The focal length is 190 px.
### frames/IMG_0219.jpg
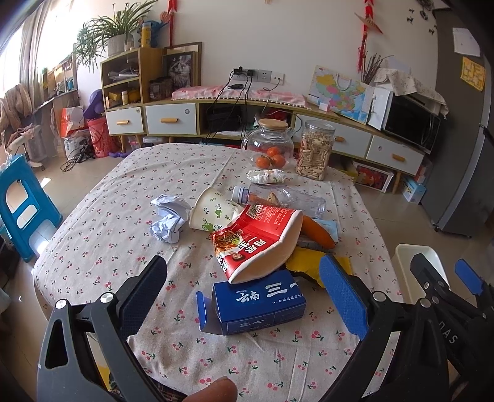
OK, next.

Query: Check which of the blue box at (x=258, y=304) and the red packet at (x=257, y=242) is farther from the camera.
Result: the red packet
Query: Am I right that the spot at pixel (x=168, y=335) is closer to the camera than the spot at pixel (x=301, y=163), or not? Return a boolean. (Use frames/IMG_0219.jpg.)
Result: true
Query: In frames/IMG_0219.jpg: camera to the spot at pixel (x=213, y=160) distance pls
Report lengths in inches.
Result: 21.3 inches
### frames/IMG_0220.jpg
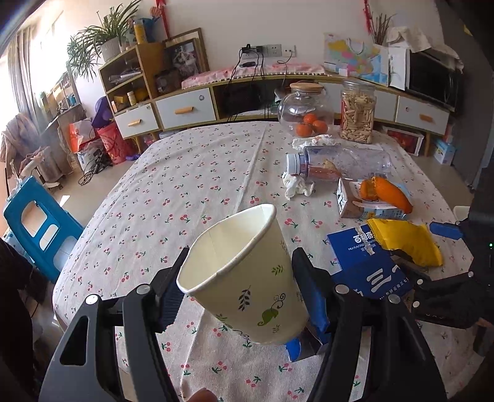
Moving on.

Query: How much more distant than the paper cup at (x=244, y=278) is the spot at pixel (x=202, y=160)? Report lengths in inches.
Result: 12.9 inches
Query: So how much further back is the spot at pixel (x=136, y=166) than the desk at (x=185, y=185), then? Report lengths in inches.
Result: 5.3 inches
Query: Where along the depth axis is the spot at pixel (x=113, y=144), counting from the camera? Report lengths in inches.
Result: 48.2 inches
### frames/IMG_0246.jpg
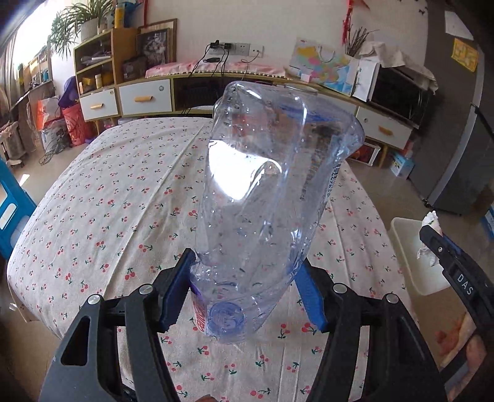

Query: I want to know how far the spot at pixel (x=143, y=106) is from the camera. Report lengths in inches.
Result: 35.6 inches
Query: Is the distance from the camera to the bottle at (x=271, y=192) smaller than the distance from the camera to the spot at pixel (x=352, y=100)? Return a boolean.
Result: true
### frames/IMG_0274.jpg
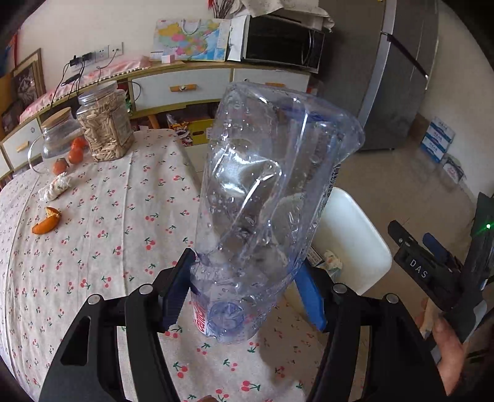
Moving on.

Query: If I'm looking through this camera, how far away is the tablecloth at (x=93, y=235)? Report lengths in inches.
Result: 8.1 inches
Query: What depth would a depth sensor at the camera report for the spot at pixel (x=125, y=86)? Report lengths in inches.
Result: 24.6 inches
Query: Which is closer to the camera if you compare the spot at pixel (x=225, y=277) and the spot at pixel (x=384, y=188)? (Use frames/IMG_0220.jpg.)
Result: the spot at pixel (x=225, y=277)
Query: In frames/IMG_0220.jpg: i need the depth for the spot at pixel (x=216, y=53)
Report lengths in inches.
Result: 36.7 inches
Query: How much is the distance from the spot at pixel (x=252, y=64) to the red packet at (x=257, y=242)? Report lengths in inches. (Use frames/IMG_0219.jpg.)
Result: 47.8 inches
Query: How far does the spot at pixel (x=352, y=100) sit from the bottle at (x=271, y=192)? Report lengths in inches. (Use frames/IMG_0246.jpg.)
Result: 44.7 inches
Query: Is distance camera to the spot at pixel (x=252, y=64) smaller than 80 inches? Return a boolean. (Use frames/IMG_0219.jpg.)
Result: true
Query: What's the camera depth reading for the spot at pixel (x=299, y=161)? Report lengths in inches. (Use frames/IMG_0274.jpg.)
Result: 2.7 inches
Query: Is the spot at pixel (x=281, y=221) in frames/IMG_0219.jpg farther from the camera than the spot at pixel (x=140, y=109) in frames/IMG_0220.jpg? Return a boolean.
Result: false
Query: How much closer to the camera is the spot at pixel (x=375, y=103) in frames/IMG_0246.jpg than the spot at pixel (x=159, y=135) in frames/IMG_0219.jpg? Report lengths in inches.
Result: 14.0 inches
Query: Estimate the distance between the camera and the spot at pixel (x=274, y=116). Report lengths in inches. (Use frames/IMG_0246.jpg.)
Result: 2.8 inches
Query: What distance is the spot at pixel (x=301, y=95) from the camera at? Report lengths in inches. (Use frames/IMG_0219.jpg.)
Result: 37.8 inches
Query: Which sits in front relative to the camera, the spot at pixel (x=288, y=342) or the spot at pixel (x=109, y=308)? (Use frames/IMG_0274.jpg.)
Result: the spot at pixel (x=109, y=308)
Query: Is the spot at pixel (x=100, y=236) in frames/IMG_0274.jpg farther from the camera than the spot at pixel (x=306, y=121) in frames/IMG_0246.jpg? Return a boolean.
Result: true
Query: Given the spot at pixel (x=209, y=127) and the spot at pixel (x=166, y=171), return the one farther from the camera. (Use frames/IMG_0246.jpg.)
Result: the spot at pixel (x=209, y=127)
